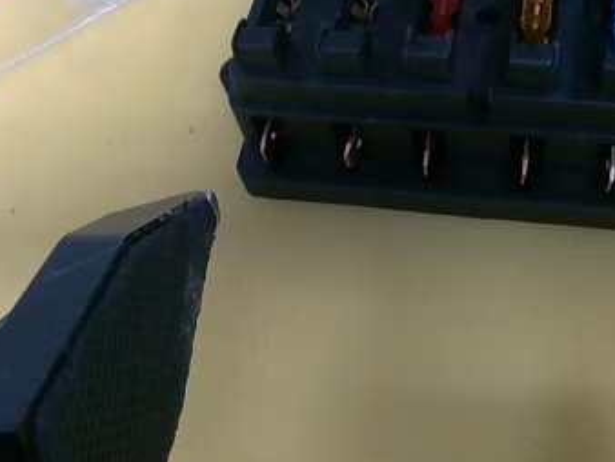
Query: how far behind the point at (370, 450), depth-wise, is the point at (321, 210)? Answer in millimeters.
Result: 28 mm
Query: How far apart, point to point, are the point at (473, 277) and the black fuse box at (503, 113)? Answer in millimeters.
Result: 32 mm
Query: Which object has the greater depth, the black fuse box at (503, 113) or the point at (137, 395)?
Result: the black fuse box at (503, 113)
Query: Check which of the point at (483, 422) and the point at (397, 226) is farther from the camera.
Result: the point at (397, 226)
Query: From the camera, how far is the point at (344, 250)? Answer in millimeters.
Result: 143 mm
Query: I'd like to know the distance between the point at (397, 226) and the point at (321, 210). Answer in millimeters.
Result: 16 mm
Query: From this vantage point, how far off is the point at (473, 277)? Answer in millimeters.
Result: 134 mm
